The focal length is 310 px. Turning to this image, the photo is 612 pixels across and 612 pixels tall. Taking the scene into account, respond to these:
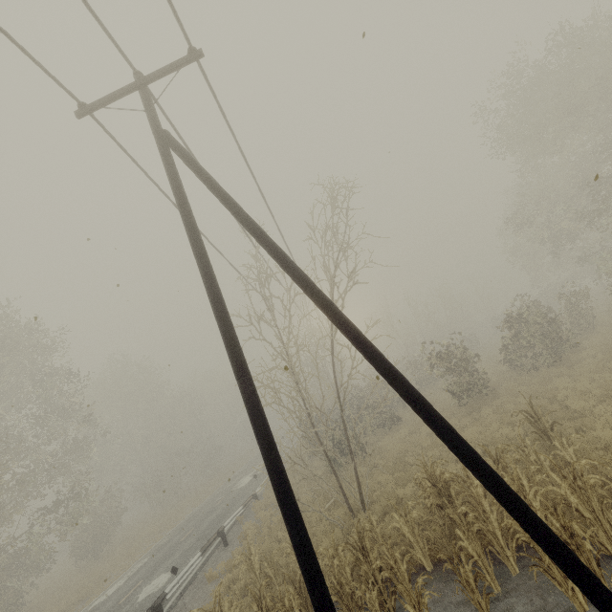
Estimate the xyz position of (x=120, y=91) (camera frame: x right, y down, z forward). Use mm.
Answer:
(-3880, -4478, 6383)

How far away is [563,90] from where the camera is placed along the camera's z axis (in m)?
18.2

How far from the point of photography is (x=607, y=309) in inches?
923

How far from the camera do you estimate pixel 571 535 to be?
15.5 ft

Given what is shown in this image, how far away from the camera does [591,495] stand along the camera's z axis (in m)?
5.50

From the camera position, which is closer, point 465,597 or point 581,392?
point 465,597

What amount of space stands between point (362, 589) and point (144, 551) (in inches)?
856

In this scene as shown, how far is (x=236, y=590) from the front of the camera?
980 centimetres

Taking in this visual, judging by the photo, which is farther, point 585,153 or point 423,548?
point 585,153

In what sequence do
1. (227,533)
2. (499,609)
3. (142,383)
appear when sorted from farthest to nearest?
(142,383) → (227,533) → (499,609)

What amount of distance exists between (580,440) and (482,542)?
15.4 feet

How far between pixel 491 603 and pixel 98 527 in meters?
31.7

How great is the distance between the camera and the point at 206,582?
11867mm

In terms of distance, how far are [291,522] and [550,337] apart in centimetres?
1813

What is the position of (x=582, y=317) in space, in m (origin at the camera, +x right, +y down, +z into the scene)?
(17.70, 0.76, 19.56)

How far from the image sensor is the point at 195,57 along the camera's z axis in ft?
20.6

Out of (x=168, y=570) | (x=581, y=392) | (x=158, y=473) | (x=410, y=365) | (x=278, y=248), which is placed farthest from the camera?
(x=158, y=473)

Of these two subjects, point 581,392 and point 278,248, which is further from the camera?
point 581,392

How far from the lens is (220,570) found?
12336 mm

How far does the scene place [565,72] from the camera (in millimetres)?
17688

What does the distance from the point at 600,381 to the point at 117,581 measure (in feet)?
82.7
